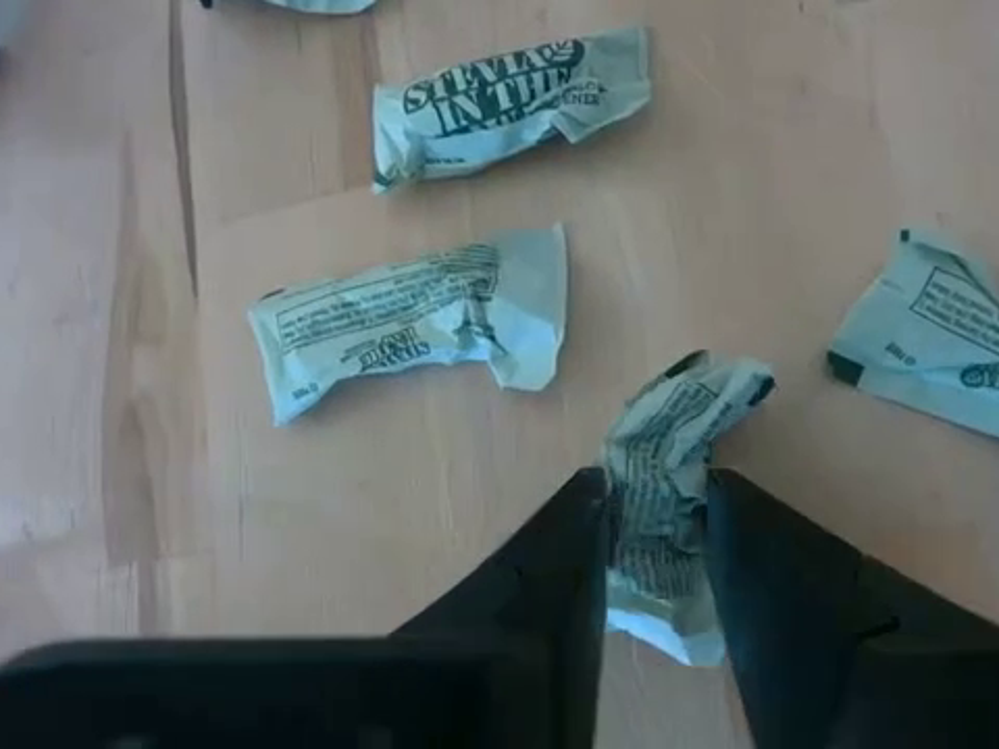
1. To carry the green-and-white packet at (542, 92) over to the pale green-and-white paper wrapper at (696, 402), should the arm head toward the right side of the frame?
yes
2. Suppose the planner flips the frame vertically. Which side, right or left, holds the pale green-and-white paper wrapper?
right
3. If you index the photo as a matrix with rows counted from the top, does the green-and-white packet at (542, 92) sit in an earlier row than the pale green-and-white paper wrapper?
yes
